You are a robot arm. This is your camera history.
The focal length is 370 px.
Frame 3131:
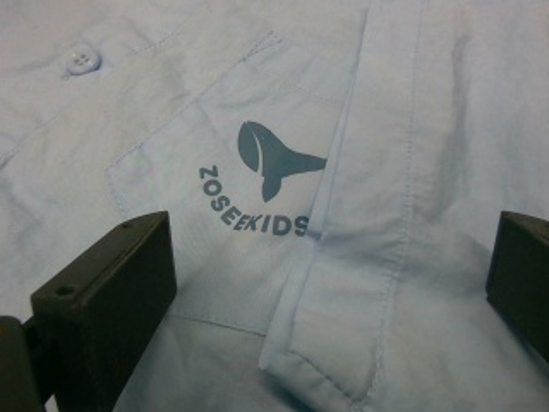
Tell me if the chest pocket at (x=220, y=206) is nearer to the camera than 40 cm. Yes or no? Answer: yes
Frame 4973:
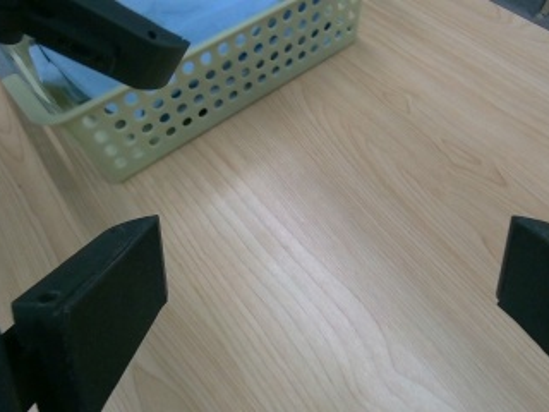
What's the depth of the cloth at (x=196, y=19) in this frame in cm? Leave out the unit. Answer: 36.7
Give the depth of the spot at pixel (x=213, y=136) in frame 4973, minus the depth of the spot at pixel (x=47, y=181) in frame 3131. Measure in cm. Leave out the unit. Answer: 16.3
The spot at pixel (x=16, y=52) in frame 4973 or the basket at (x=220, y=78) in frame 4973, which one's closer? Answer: basket at (x=220, y=78) in frame 4973
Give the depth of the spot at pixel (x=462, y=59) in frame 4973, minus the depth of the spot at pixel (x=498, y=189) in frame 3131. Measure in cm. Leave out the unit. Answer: 21.4
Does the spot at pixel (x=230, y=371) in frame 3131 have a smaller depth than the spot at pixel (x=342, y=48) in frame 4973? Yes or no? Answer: yes
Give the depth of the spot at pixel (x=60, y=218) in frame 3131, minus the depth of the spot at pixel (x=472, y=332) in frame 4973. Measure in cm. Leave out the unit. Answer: -6.9
